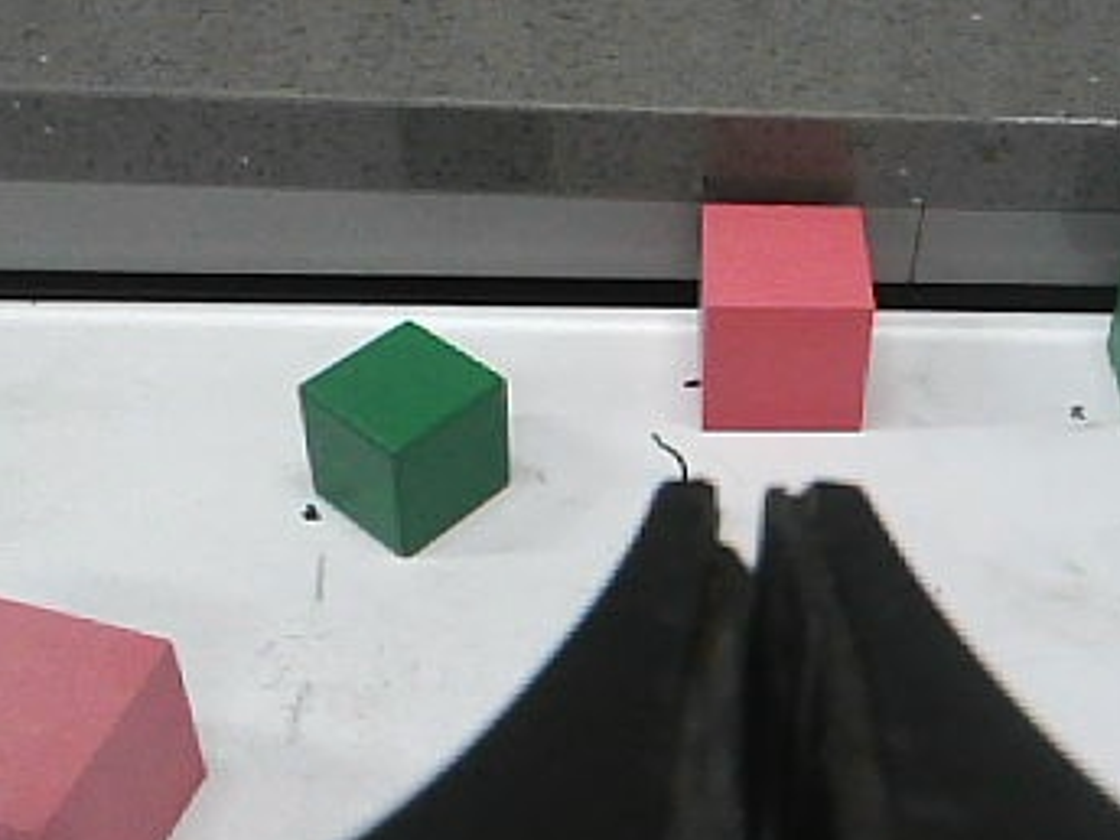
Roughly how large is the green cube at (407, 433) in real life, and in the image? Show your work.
Actual size ≈ 7.1 cm
Opposite edges: (324, 493), (493, 372)
Size in the image = √((493 - 324)² + (493 - 372)²) = 208 px
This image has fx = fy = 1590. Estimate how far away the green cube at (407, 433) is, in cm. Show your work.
Depth = focal length × actual size / size in the image = 1590 × 7.1 / 208 = 54.3 cm
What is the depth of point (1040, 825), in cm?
7.5
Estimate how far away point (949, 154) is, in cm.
59.8
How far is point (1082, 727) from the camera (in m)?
0.49
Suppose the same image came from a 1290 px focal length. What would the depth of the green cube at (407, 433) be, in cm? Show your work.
Depth = focal length × actual size / size in the image = 1290 × 7.1 / 208 = 44.0 cm
